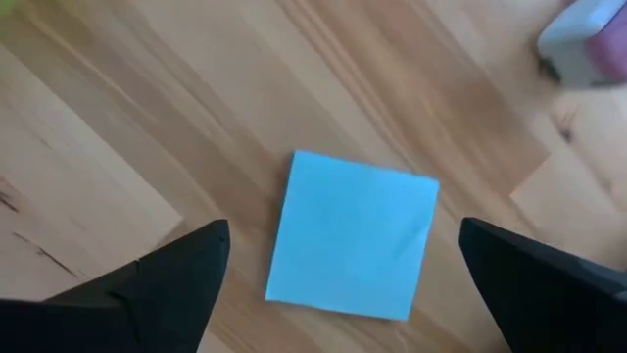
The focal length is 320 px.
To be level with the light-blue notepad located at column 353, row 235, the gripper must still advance 2 inches.
